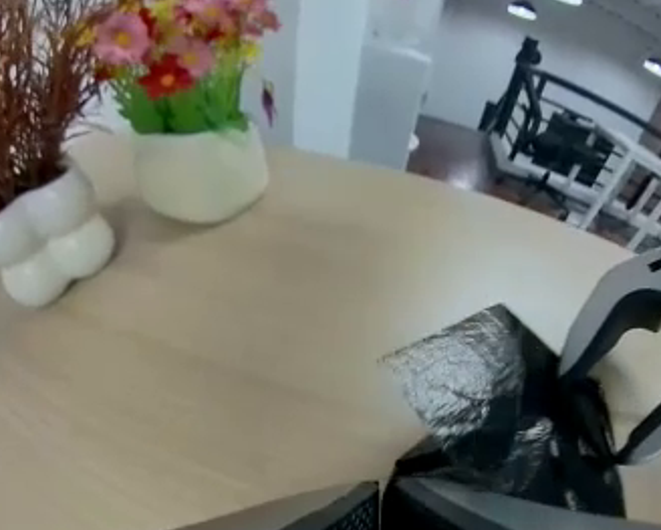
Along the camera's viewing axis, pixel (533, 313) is 0.214 m out.
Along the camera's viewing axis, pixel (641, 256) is 0.139 m out.
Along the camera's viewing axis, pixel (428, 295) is 0.231 m out.
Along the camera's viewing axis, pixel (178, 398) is 0.176 m out.
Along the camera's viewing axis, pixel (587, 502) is 0.101 m out.
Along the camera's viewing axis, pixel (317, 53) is 0.758 m out.
